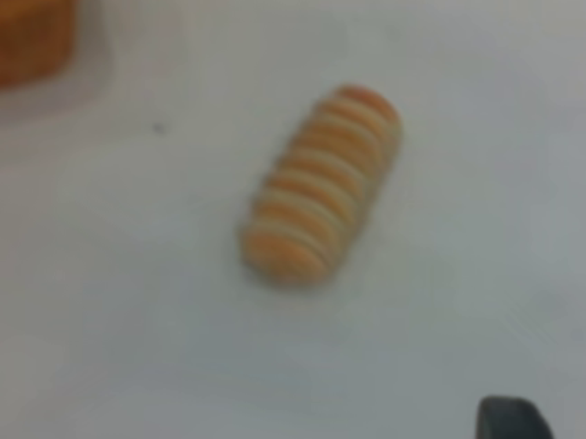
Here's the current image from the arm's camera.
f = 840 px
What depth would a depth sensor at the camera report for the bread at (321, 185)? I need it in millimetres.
490 mm
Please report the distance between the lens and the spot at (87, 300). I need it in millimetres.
495 mm
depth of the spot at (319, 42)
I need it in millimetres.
619 mm
